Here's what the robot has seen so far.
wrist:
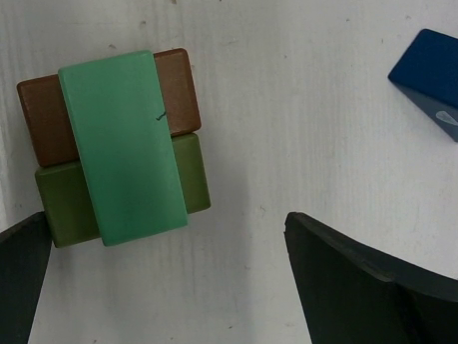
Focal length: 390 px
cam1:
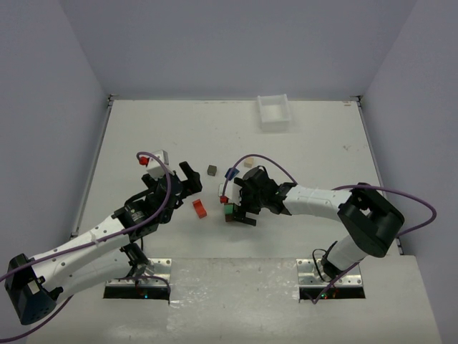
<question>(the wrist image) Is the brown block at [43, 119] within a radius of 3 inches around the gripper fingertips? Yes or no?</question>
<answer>yes</answer>
